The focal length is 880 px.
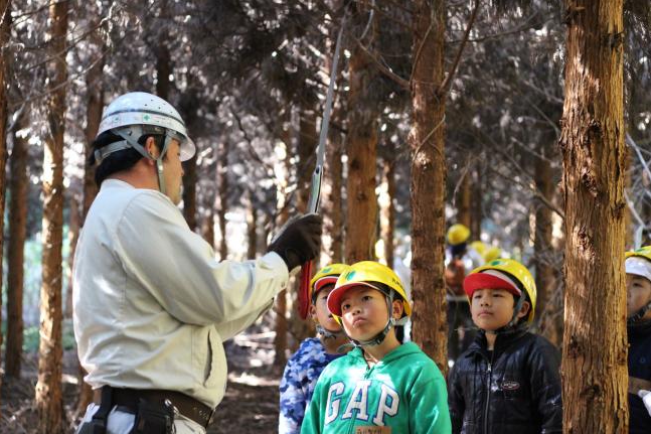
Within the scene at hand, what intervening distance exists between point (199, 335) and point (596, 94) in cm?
197

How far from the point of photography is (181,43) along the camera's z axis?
10.9m

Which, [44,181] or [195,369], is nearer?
[195,369]

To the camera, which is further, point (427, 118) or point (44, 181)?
point (44, 181)

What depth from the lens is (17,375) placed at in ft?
45.6

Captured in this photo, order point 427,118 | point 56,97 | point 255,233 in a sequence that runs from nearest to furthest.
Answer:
point 427,118 < point 56,97 < point 255,233

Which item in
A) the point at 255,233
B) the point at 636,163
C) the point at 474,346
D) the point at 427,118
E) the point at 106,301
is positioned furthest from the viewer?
the point at 255,233

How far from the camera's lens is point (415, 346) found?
14.0 ft

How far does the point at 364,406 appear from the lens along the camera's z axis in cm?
410

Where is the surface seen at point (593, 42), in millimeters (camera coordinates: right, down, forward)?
(1160, -754, 3819)

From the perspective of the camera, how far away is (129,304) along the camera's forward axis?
10.9 feet

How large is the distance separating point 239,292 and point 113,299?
48 cm

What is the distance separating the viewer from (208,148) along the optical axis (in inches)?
606

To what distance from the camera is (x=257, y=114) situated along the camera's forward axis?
11.7 metres

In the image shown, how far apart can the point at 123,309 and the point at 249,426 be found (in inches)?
318

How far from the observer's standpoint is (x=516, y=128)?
1299 centimetres

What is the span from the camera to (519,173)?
1091 centimetres

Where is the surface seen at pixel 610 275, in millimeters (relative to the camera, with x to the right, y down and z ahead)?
(1225, 251, 3792)

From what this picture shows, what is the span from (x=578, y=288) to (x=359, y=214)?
5284 mm

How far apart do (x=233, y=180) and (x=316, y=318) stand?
17.7m

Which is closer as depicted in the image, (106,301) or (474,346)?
(106,301)

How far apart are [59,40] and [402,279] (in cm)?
683

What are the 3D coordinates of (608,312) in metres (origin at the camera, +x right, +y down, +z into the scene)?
(1.22, 0.41, 3.80)
